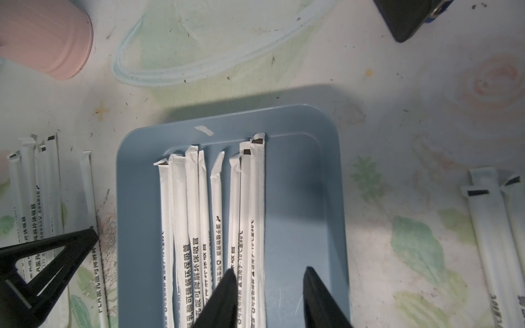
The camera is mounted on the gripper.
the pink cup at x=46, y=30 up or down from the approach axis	up
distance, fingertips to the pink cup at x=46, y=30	31.6 centimeters
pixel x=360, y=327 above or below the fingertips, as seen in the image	below
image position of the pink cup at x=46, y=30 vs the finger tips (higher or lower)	higher
